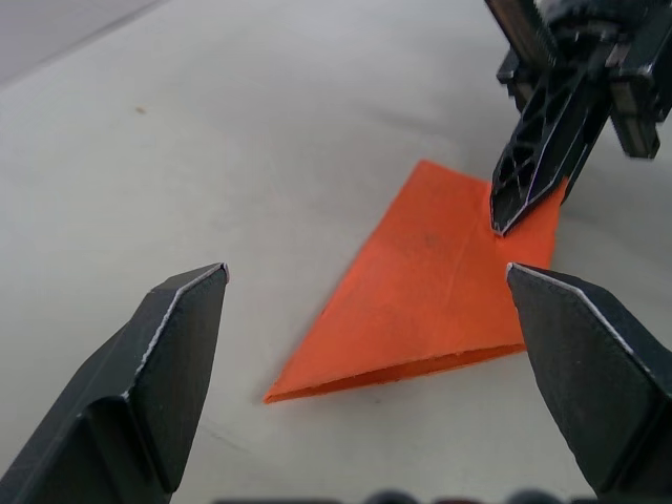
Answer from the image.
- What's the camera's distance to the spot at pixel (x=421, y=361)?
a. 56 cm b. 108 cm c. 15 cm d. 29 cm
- c. 15 cm
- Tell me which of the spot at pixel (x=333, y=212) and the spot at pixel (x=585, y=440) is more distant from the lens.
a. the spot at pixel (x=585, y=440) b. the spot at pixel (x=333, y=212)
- b. the spot at pixel (x=333, y=212)
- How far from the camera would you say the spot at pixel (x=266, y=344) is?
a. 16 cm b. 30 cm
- a. 16 cm
